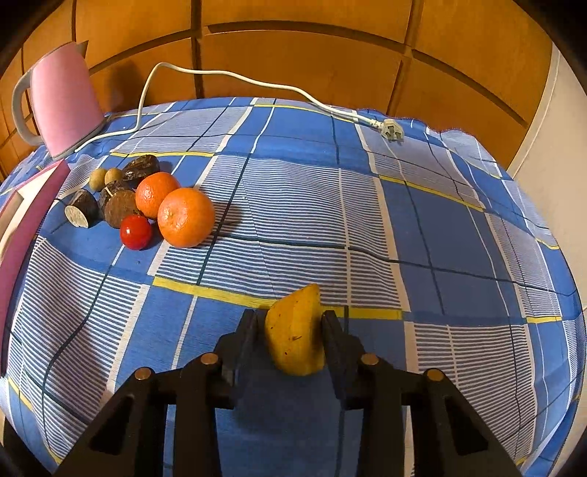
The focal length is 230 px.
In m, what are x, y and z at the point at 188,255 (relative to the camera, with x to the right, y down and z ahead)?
(-0.070, 0.000, 0.147)

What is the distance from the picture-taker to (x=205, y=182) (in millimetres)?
195

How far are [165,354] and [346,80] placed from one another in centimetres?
46.6

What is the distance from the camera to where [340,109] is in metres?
0.33

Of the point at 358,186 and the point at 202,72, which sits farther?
the point at 202,72

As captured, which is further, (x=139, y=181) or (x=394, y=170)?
(x=394, y=170)

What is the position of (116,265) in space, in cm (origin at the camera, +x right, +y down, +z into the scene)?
(-13.1, 0.7, 13.5)

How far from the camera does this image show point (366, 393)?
6.3 centimetres

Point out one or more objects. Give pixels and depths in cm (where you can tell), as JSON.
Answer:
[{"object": "kettle", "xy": [62, 99]}, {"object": "small red fruit", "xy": [135, 232], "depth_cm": 13.4}, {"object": "wooden panelled wall", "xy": [294, 55]}, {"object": "blue checked cloth", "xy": [422, 220], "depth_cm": 18.8}]

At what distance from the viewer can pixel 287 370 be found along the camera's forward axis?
10.0cm

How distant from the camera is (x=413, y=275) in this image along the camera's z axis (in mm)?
152

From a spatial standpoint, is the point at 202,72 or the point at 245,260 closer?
the point at 245,260

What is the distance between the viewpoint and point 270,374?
107 millimetres

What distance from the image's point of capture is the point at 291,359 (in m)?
0.10

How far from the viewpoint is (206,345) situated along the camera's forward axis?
0.11 metres

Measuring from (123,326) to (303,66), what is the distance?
0.45 metres

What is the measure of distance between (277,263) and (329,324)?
60mm

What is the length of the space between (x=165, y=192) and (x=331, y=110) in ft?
0.96
